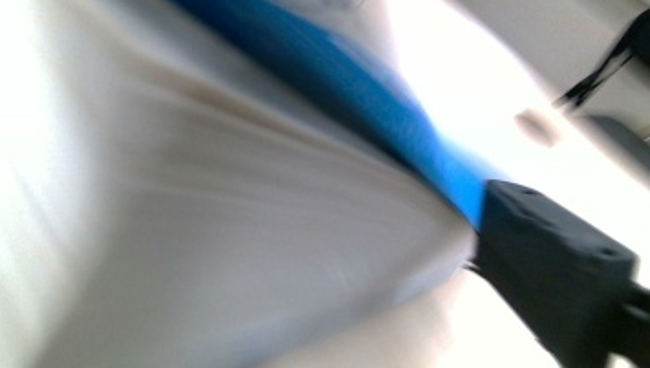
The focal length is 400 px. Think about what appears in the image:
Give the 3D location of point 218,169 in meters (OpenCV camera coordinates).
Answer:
(-0.054, -0.007, 0.198)

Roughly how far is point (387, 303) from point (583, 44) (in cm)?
152.0

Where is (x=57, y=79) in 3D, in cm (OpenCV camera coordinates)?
(-13.7, -5.4, 19.5)

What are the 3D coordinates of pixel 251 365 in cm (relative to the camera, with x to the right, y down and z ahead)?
(-2.8, 7.0, 15.1)

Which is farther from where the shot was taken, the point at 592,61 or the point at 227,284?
the point at 592,61

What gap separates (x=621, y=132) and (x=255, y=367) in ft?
4.177

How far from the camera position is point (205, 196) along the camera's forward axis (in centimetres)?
18.7

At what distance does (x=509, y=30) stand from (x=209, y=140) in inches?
62.90

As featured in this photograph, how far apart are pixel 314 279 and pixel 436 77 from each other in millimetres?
265

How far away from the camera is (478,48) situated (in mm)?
466

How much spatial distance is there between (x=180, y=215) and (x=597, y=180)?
1.227ft

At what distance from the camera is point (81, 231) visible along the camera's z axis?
15.4cm

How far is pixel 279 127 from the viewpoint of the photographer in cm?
21.7

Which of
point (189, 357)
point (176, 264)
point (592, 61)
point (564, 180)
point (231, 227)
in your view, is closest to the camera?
point (189, 357)

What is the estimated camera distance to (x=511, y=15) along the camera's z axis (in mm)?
1486

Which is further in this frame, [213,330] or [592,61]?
[592,61]

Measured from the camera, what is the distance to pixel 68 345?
0.374 ft

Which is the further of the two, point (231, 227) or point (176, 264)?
point (231, 227)

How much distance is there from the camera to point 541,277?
0.222ft

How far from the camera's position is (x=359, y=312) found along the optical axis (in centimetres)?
18.9

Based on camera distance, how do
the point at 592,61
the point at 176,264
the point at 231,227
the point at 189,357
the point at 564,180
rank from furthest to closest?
the point at 592,61, the point at 564,180, the point at 231,227, the point at 176,264, the point at 189,357

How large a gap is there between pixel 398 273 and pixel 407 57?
0.244 meters

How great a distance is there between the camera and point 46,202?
0.511 ft
